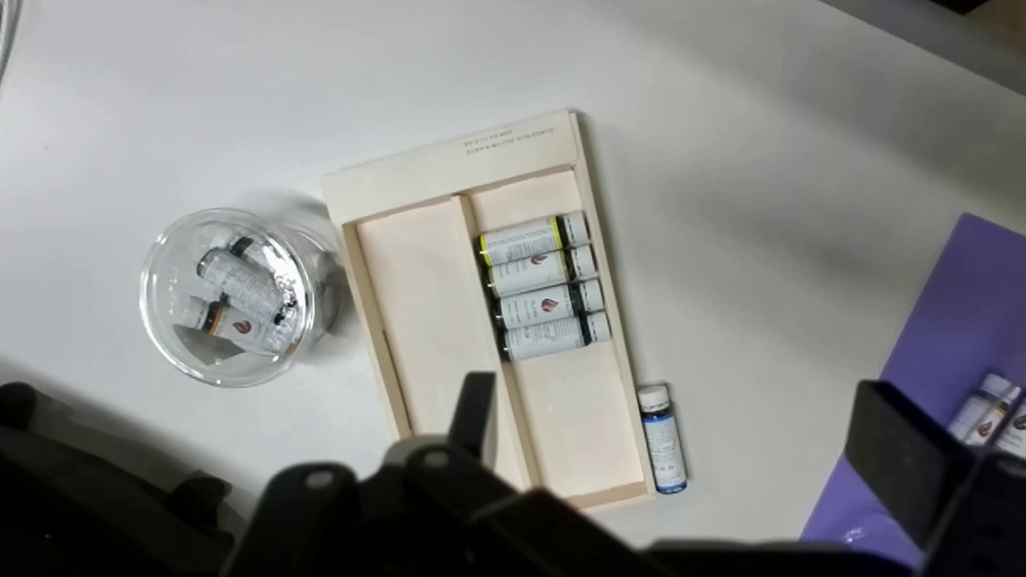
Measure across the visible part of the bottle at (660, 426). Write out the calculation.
Actual size ≈ 8.8 cm
Edge pixels: (651, 383), (674, 493)
Apparent size = sqrt((674 - 651)^2 + (493 - 383)^2) = 112 px
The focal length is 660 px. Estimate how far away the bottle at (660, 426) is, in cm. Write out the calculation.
Depth = focal length * actual size / apparent size = 660 * 8.8 / 112 = 51.9 cm
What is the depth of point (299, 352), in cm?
45.0
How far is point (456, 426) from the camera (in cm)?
13.1
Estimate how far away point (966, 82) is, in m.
0.457
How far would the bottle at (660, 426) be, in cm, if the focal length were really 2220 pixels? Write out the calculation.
Depth = focal length * actual size / apparent size = 2220 * 8.8 / 112 = 174.4 cm
